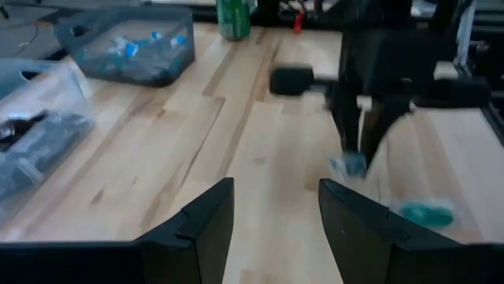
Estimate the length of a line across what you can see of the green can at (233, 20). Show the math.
True size ≈ 6.1 cm
Endpoints: (218, 20), (249, 20)
Apparent size = 249 - 218 = 31 px
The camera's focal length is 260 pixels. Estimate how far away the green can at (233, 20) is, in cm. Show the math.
Depth = focal length × true size / apparent size = 260 × 6.1 / 31 = 51.2 cm
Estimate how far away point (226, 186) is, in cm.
9.5
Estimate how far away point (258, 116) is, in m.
0.361
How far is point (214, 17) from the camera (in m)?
0.596
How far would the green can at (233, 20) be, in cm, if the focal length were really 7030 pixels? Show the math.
Depth = focal length × true size / apparent size = 7030 × 6.1 / 31 = 1383.3 cm
